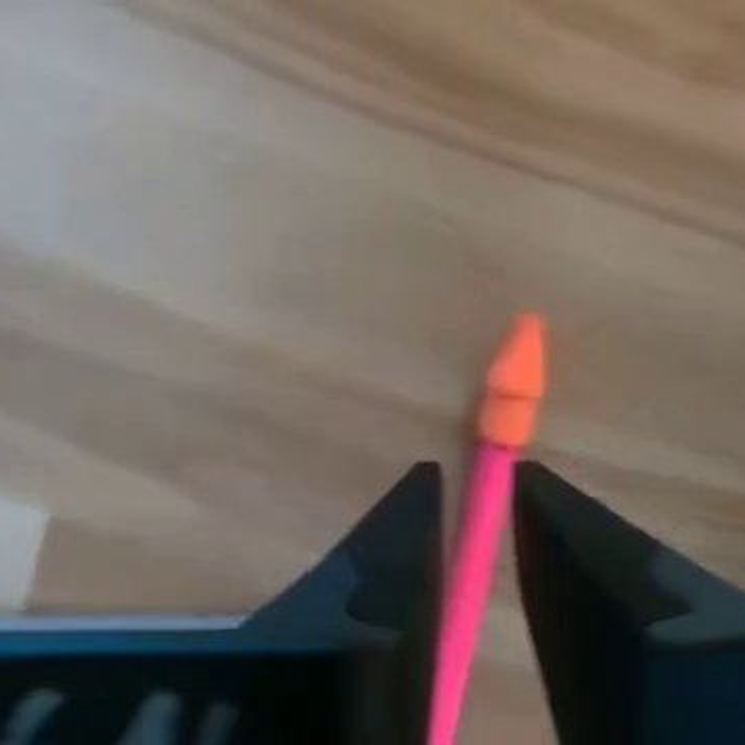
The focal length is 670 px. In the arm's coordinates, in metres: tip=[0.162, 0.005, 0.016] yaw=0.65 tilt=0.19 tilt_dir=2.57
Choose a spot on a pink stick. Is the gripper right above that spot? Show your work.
Pink stick: at (493, 468)
Where the gripper would land: (481, 436)
Offset right in the image ≈ 0.003 m
Offset up in the image ≈ -0.007 m
Image right, in the arm's axes = (cos(yaw), sin(yaw)) = (cos(0.65), sin(0.65)) = (0.796, 0.605)
Image up, in the arm's axes = (-sin(yaw), cos(yaw)) = (-0.605, 0.796)
Move = offset right × image right + offset up × image up = 0.003 × (0.796, 0.605) + (-0.007) × (-0.605, 0.796) = (0.007, -0.004) m
New position = tip + move = (0.162, 0.005) + (0.007, -0.004) = (0.169, 0.001) m
Length of the move = √(0.007² + (-0.004)²) = 0.008 m
Lined up (within 0.02 m)? 0.008 < 0.02, so yes
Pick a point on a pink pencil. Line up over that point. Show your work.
Pink pencil: at (516, 375)
Where the gripper would land: (481, 436)
Offset right in the image ≈ 0.007 m
Offset up in the image ≈ 0.012 m
Image right, in the arm's axes = (cos(yaw), sin(yaw)) = (cos(0.65), sin(0.65)) = (0.796, 0.605)
Image up, in the arm's axes = (-sin(yaw), cos(yaw)) = (-0.605, 0.796)
Move = offset right × image right + offset up × image up = 0.007 × (0.796, 0.605) + 0.012 × (-0.605, 0.796) = (-0.002, 0.014) m
New position = tip + move = (0.162, 0.005) + (-0.002, 0.014) = (0.160, 0.019) m
Length of the move = √((-0.002)² + 0.014²) = 0.014 m
Lined up before moving (within 0.02 m)? 0.014 < 0.02, so yes
